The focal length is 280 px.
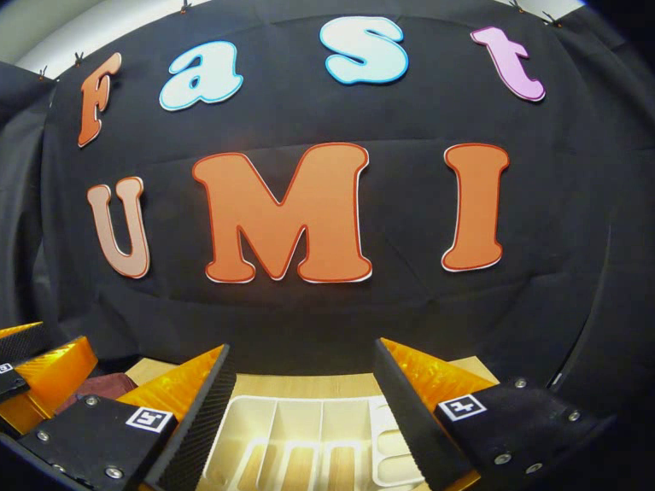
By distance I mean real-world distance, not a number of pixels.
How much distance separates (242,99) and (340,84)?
0.783 feet

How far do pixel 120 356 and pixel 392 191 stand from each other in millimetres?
1003

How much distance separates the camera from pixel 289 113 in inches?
21.72

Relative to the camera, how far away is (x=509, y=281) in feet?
2.13

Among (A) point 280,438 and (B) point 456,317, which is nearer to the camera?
(A) point 280,438

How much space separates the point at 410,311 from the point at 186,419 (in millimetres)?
666

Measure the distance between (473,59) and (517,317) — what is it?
33.63 inches

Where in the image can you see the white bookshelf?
[307,447]

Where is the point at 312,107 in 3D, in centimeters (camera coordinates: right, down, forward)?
(-2.4, -35.4, 54.6)

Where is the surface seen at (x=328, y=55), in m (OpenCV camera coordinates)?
(0.021, -0.515, 0.511)

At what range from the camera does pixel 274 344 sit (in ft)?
2.33

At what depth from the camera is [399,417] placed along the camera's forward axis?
0.357 feet

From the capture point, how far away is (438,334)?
0.70 m

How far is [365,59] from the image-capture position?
51.2 centimetres

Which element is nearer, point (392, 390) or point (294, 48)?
point (392, 390)

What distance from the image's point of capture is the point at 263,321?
2.255ft

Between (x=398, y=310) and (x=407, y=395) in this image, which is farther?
(x=398, y=310)

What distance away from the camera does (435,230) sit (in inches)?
24.01
